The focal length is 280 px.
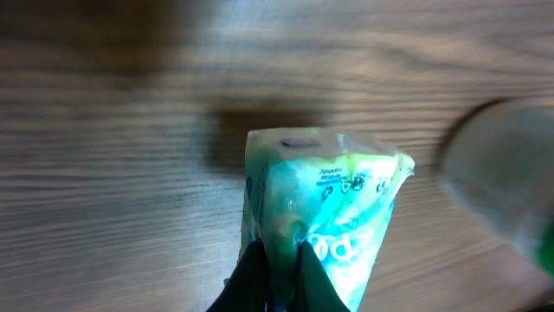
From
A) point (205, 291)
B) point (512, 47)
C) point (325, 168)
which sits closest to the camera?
point (325, 168)

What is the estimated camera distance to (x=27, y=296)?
13.9 cm

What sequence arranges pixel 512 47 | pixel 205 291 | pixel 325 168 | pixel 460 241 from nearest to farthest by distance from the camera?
pixel 325 168 < pixel 512 47 < pixel 205 291 < pixel 460 241

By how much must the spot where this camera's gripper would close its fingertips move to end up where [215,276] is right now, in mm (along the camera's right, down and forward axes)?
(-37, 39, 76)

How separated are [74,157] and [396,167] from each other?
122 mm

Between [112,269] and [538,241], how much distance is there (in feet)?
0.66

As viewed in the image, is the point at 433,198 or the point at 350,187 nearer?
the point at 350,187

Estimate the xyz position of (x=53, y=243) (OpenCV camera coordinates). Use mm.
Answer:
(-103, 40, 127)

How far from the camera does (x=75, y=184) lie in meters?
0.12

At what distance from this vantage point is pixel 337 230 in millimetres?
93

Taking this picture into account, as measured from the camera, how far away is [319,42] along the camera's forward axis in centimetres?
11.5

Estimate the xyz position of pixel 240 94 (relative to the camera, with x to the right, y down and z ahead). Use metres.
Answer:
(-0.016, -0.025, 0.116)

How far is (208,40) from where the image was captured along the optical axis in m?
0.10

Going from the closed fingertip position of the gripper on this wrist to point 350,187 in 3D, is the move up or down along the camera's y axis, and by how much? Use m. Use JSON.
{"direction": "up", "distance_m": 0.024}

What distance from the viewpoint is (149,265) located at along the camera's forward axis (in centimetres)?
15.1

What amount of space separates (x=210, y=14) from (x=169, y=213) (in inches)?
3.61

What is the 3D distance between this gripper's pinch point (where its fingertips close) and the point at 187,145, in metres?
0.06

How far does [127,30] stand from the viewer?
0.09 metres

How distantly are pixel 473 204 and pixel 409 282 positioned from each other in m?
0.13

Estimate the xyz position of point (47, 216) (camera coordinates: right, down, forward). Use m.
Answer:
(-0.099, 0.026, 0.120)

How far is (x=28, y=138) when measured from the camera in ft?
0.33

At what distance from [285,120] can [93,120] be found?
0.08 metres

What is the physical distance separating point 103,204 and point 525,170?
19.1 cm

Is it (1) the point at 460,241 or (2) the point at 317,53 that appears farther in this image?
(1) the point at 460,241

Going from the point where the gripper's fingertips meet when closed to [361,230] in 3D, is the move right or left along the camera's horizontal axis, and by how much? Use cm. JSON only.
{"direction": "right", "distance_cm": 3.0}

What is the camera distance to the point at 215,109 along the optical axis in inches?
4.59

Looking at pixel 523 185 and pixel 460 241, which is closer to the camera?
pixel 523 185
